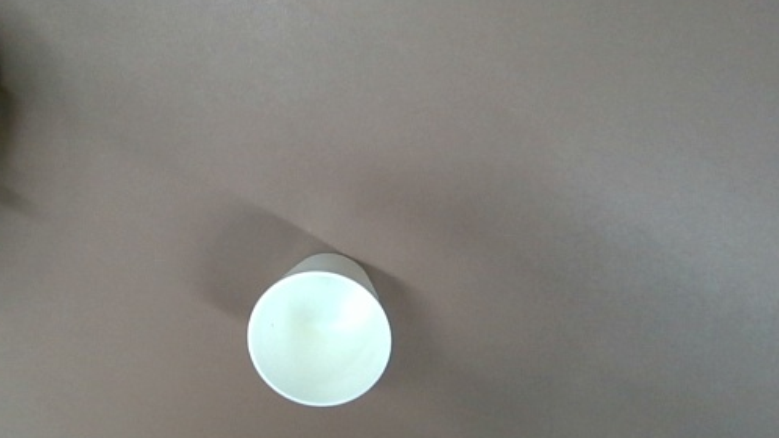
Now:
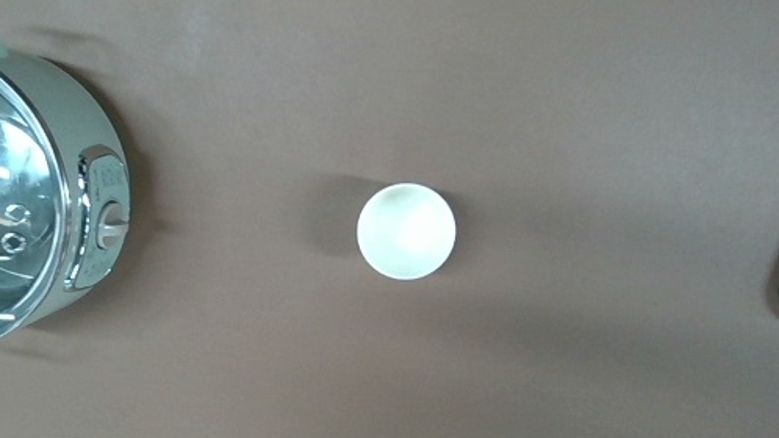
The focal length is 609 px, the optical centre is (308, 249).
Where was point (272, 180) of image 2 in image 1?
[174, 187]
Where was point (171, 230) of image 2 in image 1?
[20, 208]
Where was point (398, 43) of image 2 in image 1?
[402, 58]
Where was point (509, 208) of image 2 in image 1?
[473, 329]
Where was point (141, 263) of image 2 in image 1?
out of view
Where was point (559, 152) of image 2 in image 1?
[564, 280]
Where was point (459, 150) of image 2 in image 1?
[434, 233]
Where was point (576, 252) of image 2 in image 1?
[538, 411]
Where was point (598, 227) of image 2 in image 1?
[577, 390]
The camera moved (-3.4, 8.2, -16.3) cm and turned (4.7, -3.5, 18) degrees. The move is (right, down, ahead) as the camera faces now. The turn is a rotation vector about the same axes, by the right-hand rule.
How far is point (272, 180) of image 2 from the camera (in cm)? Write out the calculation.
Same point in image 1: (174, 187)
Lens distortion: small
Corrected for the turn = (174, 187) rotated by (-4.7, 3.5, -18) degrees = (208, 275)
Disparity in y = 275 - 180 = 95 px
Pixels from centre = 275 - 249 = 26 px
Depth = (focal length · move down - pixels from centre · move ahead) / disparity = (609 · 8.2 - 26 · (-16.3)) / 95 = (4993.8 - (-423.8)) / 95 = 5417.6 / 95 = 57.0 cm
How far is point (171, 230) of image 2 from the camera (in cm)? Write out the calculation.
Same point in image 1: (20, 208)
Lens distortion: small
Corrected for the turn = (20, 208) rotated by (-4.7, 3.5, -18) degrees = (72, 341)
Disparity in y = 341 - 230 = 111 px
Pixels from centre = 341 - 249 = 92 px
Depth = (focal length · move down - pixels from centre · move ahead) / disparity = (609 · 8.2 - 92 · (-16.3)) / 111 = (4993.8 - (-1499.6)) / 111 = 6493.4 / 111 = 58.5 cm
